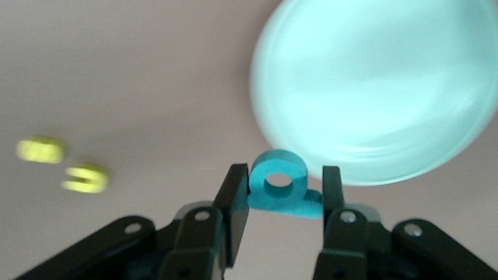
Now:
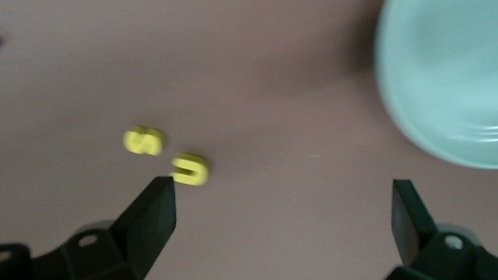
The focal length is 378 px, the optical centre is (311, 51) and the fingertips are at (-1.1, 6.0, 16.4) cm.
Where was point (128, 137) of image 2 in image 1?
[22, 146]
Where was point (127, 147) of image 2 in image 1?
[20, 155]
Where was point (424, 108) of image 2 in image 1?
[300, 130]
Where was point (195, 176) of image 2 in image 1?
[92, 184]
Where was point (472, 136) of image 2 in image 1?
[344, 156]
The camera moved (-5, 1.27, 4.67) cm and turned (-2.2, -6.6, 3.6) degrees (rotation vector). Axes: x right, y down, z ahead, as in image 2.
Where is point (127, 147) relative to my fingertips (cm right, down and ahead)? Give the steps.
Match in image 1: (20, 155)
Lens distortion: small, but the shift is too small to rely on once the turn is undone
Estimated depth ≈ 28.3 cm
Right of the camera ≈ -13.9 cm
Down from the camera ≈ 7.3 cm
From the fingertips = (right, down, depth) − fingertips = (-13.9, 7.3, 28.3) − (-1.1, 6.0, 16.4) = (-12.8, 1.3, 11.9) cm
Is that point where the fingertips would close? no
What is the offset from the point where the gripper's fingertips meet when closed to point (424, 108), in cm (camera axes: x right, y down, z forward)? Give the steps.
Match in image 1: (300, 130)
Lens distortion: small
Corrected for the turn = (300, 130) rotated by (2.2, 6.6, -3.6) degrees = (348, 114)
Disparity in x = 348 − 424 = -76 px
Pixels from centre = 348 − 311 = 37 px
Depth = (focal length × move right − pixels from centre × move ahead) / disparity = (378 × (-5) − 37 × 4.67) / (-76) = (-1890 − 172.79) / (-76) = -2062.79 / (-76) = 27.1 cm
Right of the camera = (x − centre x) × depth / focal length = (424 − 311) × 27.1 / 378 = 8.1 cm
Down from the camera = (y − centre y) × depth / focal length = (108 − 51) × 27.1 / 378 = 4.1 cm
From the fingertips = (right, down, depth) − fingertips = (8.1, 4.1, 27.1) − (-1.1, 6.0, 16.4) = (9.2, -1.9, 10.7) cm
Is that point where the fingertips would close? no
